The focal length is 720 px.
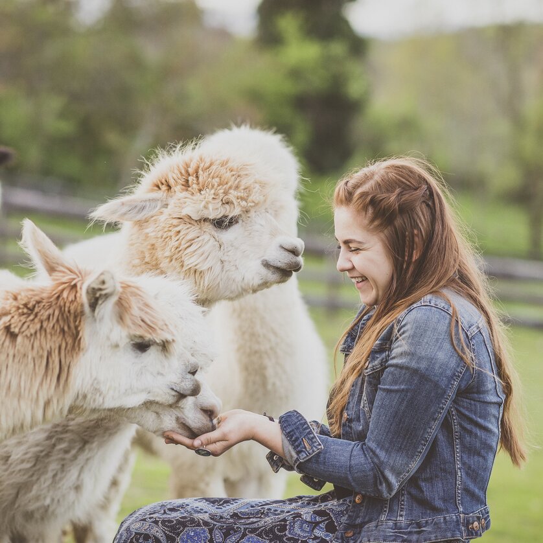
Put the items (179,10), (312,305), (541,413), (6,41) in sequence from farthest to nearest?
(179,10)
(6,41)
(312,305)
(541,413)

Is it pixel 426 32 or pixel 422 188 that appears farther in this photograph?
pixel 426 32

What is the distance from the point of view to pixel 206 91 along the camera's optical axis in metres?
23.2

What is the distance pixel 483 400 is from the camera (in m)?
2.01

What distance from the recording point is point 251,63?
79.9 feet

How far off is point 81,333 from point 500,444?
136cm

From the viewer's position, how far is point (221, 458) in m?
3.32

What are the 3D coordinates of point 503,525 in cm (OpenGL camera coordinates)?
(157, -172, -486)

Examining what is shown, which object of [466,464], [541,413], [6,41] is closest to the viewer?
[466,464]

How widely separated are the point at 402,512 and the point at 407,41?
2747 centimetres

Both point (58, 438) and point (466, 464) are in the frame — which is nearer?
point (466, 464)

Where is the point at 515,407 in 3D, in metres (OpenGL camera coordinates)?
(0.77, -0.43, -2.25)

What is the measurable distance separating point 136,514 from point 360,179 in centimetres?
123

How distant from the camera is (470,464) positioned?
6.58 feet

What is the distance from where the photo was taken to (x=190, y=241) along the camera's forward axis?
2.81 m

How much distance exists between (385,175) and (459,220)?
0.38 metres

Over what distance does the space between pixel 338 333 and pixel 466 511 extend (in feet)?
29.2

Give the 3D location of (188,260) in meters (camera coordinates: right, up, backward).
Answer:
(-0.32, 0.04, -2.79)

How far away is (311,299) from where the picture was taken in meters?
12.3

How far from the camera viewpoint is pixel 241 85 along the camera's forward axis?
23719 mm

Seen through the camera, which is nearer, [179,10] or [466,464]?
[466,464]

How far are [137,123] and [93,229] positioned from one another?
1026cm

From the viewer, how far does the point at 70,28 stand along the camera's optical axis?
70.9ft
